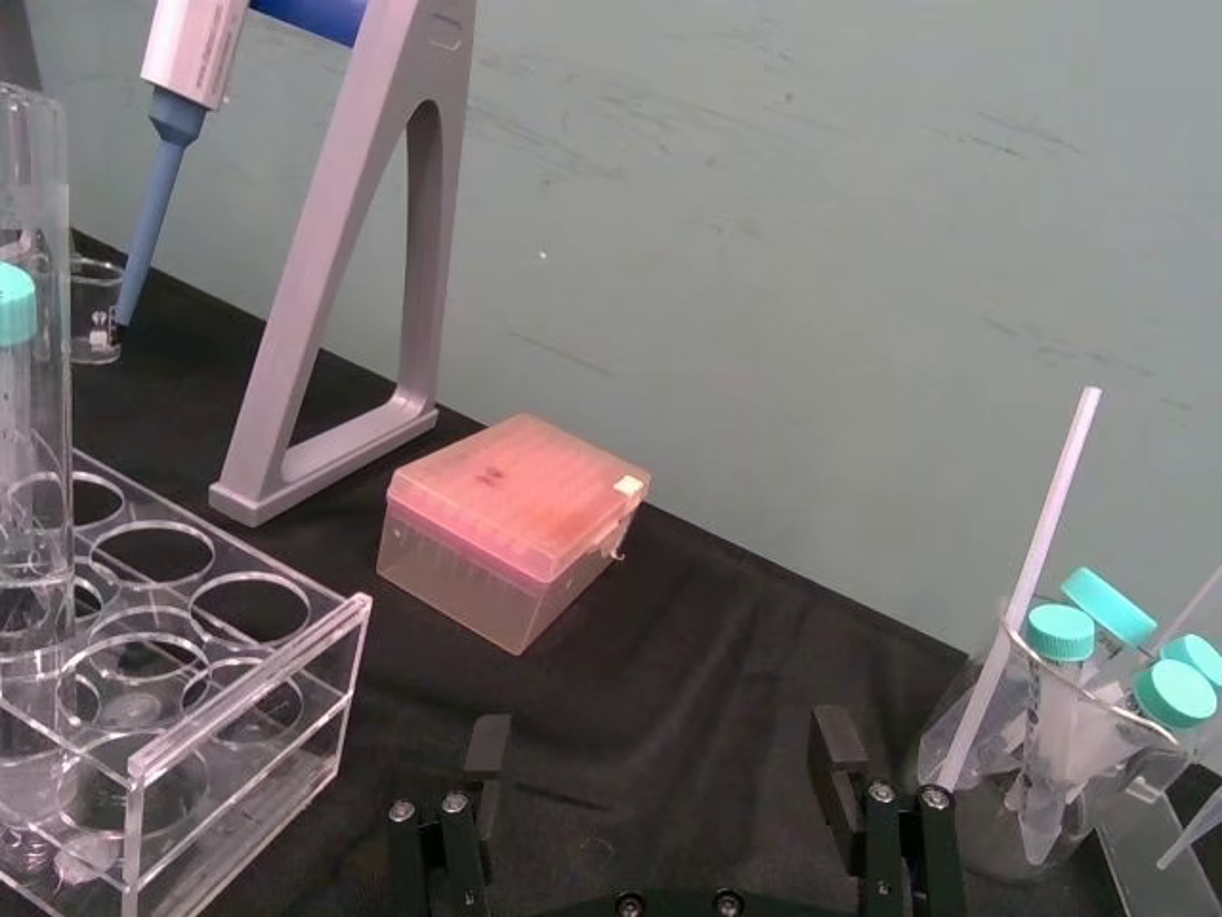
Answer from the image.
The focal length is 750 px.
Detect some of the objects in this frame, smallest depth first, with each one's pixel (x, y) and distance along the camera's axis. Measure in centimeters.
1. clear glass cylinder: [35, 251]; 16.4 cm
2. tube with teal cap: [1175, 696]; 25.9 cm
3. tube with teal cap: [1064, 637]; 26.1 cm
4. glass beaker: [1116, 749]; 26.6 cm
5. tube with teal cap: [1123, 627]; 28.6 cm
6. white blue pipette: [191, 48]; 29.6 cm
7. gray pipette stand: [409, 67]; 30.8 cm
8. pink pipette tip box: [503, 528]; 31.6 cm
9. small glass beaker: [94, 283]; 40.2 cm

